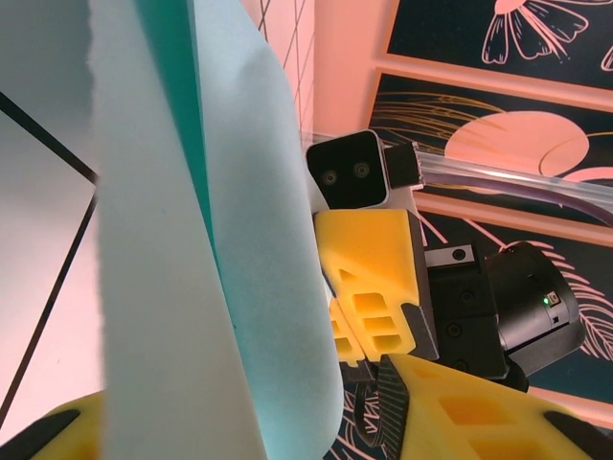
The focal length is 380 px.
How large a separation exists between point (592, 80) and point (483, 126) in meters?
0.17

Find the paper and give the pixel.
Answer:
(192,240)

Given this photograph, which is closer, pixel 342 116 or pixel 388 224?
pixel 388 224

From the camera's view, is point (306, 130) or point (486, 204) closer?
point (306, 130)

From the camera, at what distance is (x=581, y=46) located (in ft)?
1.64

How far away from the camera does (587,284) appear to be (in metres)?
0.75

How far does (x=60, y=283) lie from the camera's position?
0.14 meters

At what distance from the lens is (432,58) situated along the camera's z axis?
1.896 feet

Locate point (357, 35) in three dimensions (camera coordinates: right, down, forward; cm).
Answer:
(8.0, -29.6, 56.9)

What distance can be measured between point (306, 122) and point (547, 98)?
0.39 meters

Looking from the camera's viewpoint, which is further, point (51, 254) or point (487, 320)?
point (487, 320)

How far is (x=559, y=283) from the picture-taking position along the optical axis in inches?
8.51

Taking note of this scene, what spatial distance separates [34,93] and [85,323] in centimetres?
9.1

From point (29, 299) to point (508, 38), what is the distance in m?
0.61

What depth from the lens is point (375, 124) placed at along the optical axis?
0.76m

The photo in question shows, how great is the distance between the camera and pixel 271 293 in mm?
90

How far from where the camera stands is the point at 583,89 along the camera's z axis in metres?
0.56

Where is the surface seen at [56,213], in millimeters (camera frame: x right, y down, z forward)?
(-83, -6, 126)
